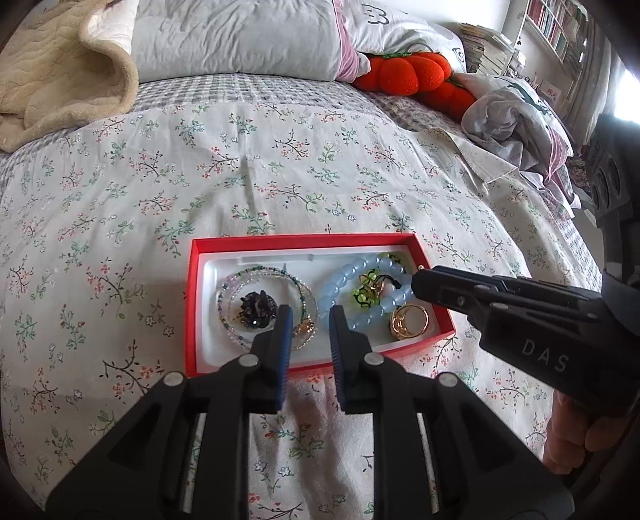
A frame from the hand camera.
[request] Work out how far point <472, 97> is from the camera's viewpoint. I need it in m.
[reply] 0.565 m
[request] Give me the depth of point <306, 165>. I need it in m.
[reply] 0.344 m
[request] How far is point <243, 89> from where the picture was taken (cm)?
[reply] 41.7 cm
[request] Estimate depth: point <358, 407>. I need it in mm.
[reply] 67 mm
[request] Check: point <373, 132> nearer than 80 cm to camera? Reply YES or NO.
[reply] YES
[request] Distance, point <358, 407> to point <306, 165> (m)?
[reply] 0.329 m
